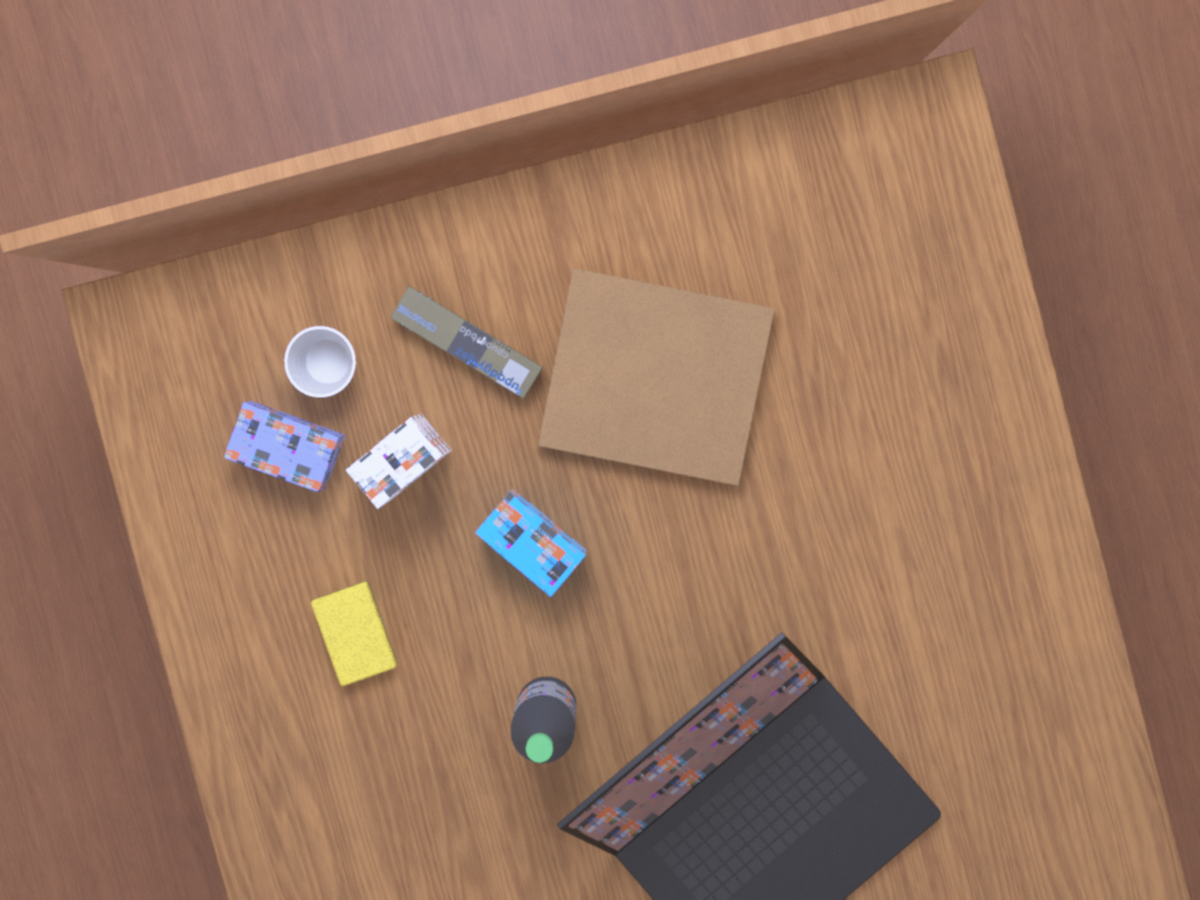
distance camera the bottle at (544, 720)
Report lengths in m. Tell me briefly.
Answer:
Close to 2.52m.
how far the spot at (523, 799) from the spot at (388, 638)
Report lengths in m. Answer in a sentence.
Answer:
The distance is about 0.27m.
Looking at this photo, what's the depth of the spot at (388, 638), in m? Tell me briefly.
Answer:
Looks like 2.74m.
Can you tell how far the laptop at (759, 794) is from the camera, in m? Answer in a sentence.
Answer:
That's 2.74m.
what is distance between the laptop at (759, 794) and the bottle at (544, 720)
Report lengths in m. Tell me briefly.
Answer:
0.37m
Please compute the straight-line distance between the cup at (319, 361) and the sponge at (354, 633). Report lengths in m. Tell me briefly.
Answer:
Around 0.34m.
